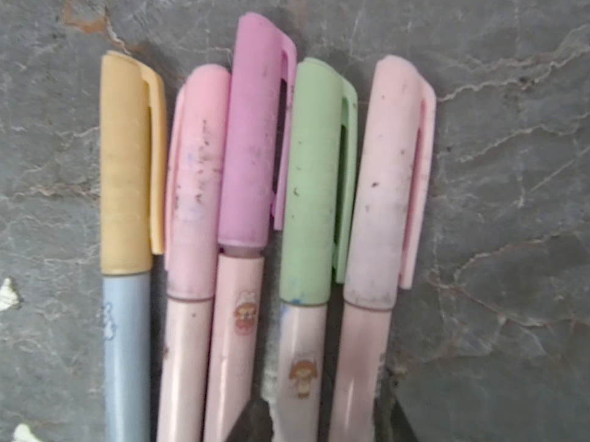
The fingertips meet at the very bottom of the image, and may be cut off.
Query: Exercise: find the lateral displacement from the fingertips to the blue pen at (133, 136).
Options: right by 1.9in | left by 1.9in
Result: left by 1.9in
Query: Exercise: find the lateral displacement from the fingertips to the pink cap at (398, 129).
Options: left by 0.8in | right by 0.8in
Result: right by 0.8in
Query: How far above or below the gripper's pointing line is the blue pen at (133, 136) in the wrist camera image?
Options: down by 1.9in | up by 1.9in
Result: up by 1.9in
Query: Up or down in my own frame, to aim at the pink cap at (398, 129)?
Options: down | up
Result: up
